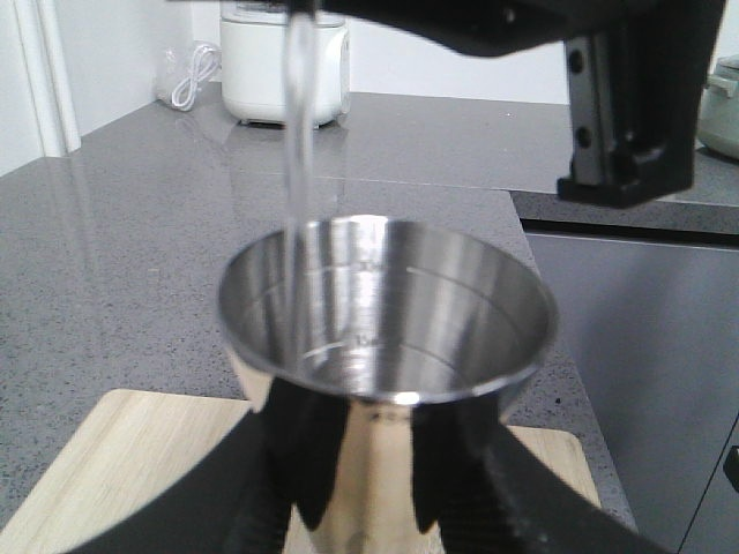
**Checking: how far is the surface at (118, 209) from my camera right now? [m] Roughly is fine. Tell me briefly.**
Relative to the camera, the surface at (118, 209) sits at a depth of 0.59m.

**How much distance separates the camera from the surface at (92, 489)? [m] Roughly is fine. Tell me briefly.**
The camera is separated from the surface at (92, 489) by 0.27m.

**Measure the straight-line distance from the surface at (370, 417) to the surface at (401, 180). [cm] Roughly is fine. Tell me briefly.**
The segment joining the surface at (370, 417) and the surface at (401, 180) has a length of 68cm.

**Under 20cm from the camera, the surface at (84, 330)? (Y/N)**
N

